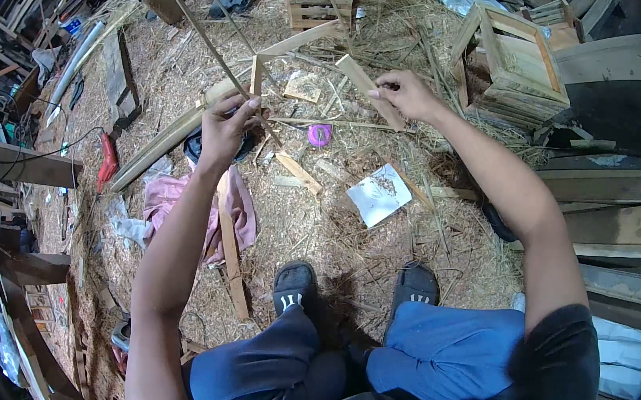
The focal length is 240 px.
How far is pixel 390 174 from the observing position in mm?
583

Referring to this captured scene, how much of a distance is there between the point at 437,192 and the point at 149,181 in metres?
0.857

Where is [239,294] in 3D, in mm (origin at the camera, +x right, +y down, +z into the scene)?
(-216, 254, 592)

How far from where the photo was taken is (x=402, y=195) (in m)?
0.580

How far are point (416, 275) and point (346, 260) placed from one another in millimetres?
183

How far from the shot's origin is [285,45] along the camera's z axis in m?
0.461

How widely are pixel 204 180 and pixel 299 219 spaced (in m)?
0.327

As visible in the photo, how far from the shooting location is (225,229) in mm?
608

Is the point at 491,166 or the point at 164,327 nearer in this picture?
the point at 164,327

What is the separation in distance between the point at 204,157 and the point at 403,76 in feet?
1.135

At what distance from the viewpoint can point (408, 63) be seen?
0.660 m

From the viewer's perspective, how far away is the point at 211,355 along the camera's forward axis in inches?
8.39

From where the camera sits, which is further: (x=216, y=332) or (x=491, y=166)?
(x=216, y=332)

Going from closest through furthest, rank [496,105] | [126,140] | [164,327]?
1. [164,327]
2. [496,105]
3. [126,140]

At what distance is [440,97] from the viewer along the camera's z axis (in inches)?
23.85

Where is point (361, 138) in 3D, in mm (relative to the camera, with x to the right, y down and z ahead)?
(107, -164, 624)

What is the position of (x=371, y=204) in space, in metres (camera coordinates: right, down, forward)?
(0.123, 0.012, 0.586)

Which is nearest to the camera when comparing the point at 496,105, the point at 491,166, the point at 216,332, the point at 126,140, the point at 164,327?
the point at 164,327

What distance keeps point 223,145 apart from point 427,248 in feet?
1.715

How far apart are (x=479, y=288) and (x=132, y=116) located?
1.300 m

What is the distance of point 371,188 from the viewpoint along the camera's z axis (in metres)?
0.586

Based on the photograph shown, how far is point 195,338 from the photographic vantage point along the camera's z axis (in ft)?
1.971

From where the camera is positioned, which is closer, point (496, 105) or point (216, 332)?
point (496, 105)
